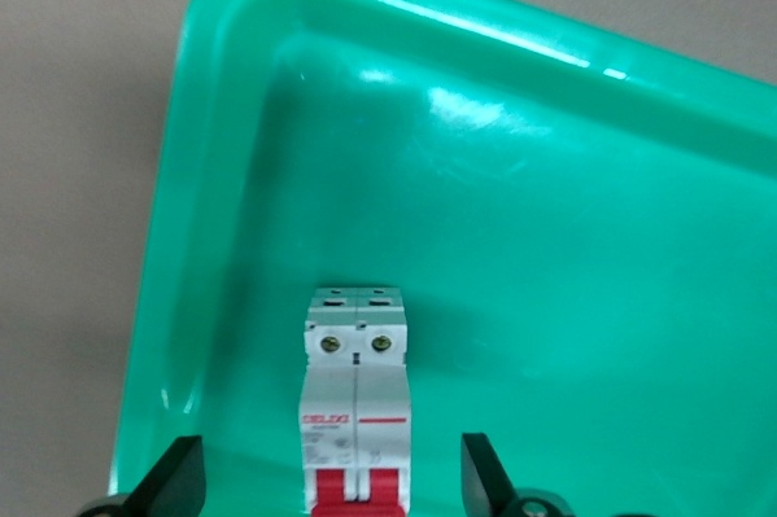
Measured against the claw, the green tray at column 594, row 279 lies right.
The camera is separated from the breaker by sixteen centimetres.
Along the tool axis, the green tray sits beyond the tool tip by five centimetres.
